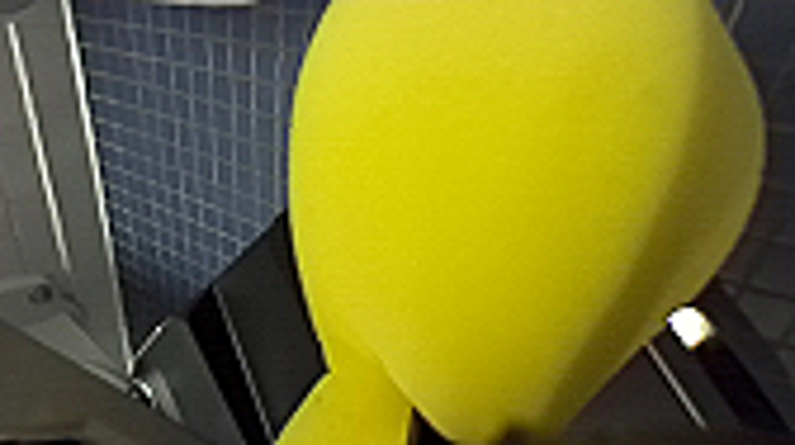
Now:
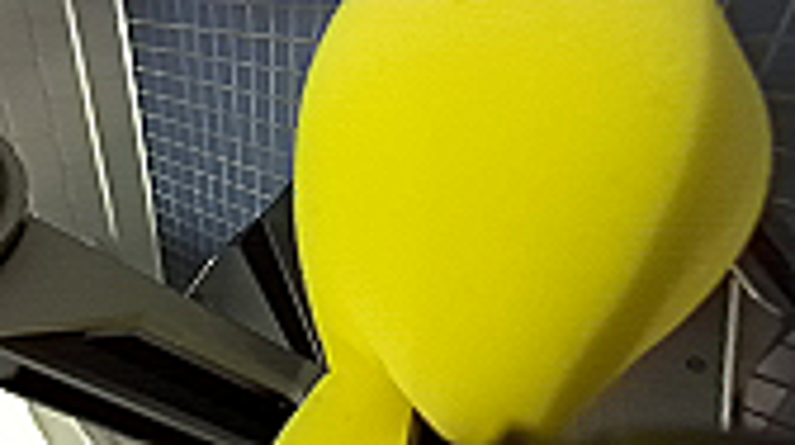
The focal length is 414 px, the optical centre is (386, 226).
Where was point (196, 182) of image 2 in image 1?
[153, 215]
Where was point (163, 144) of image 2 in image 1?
[120, 174]
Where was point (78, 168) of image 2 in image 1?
[24, 202]
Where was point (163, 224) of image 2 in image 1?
[122, 256]
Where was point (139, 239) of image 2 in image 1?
[95, 271]
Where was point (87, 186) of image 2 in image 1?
[37, 224]
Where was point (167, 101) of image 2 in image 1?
[125, 131]
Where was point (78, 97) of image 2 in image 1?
[25, 128]
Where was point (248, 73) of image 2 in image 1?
[208, 110]
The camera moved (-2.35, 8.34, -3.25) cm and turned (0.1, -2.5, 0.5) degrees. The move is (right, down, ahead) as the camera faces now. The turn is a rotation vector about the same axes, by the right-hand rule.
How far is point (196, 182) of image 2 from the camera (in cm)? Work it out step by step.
Match in image 1: (153, 215)
Lens distortion: small
Corrected for the turn = (153, 215) rotated by (-0.1, 2.5, -0.5) degrees = (176, 218)
Parallax in y = 218 − 182 = 36 px
Pixels from centre = 218 − 226 = -8 px
Depth = (focal length × move down − pixels from centre × move ahead) / parallax = (414 × 8.34 − (-8) × (-3.25)) / 36 = (3452.76 − 26) / 36 = 3426.76 / 36 = 95.2 cm
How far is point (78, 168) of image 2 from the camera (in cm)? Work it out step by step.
Match in image 1: (24, 202)
Lens distortion: small
Corrected for the turn = (24, 202) rotated by (-0.1, 2.5, -0.5) degrees = (55, 207)
Parallax in y = 207 − 168 = 39 px
Pixels from centre = 207 − 226 = -19 px
Depth = (focal length × move down − pixels from centre × move ahead) / parallax = (414 × 8.34 − (-19) × (-3.25)) / 39 = (3452.76 − 61.75) / 39 = 3391.01 / 39 = 86.9 cm
